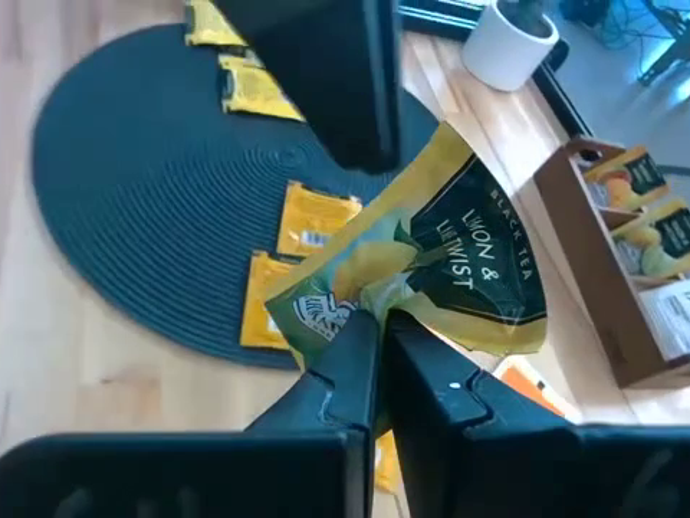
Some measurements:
the packet seen at x=440, y=266 → the tray seen at x=626, y=279 length (cm)	36.7
the surface at x=79, y=295 → the surface at x=529, y=374 length (cm)	32.8
the surface at x=431, y=261 → the surface at x=416, y=235 length (cm)	0.8
